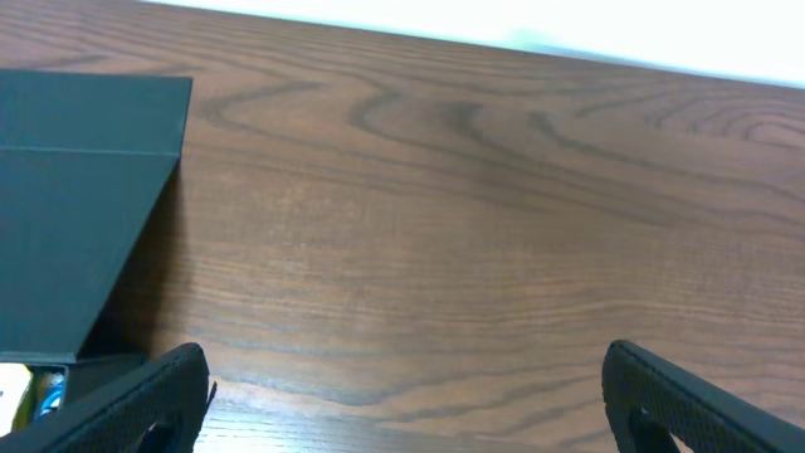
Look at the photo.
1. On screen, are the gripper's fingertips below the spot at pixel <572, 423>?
No.
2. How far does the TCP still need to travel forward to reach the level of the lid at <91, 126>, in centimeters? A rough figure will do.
Still 29 centimeters.
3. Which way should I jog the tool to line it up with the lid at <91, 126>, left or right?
Confirmed: left.
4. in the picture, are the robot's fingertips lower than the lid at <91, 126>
Yes.
